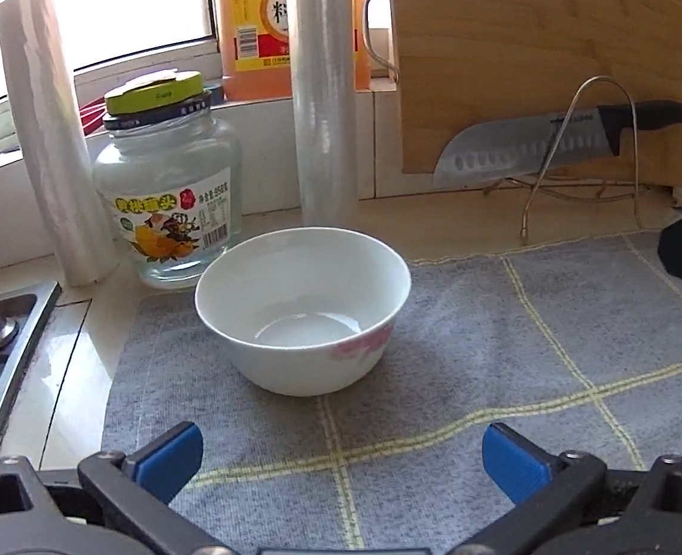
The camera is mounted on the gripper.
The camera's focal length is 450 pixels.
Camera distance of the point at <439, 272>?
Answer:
31.0 centimetres
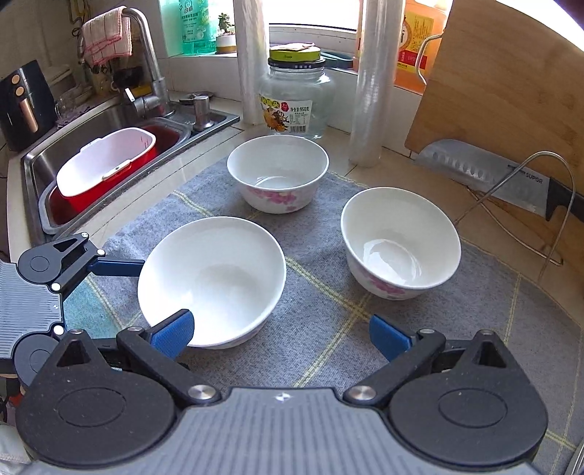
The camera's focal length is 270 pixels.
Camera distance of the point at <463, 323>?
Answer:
20.5 centimetres
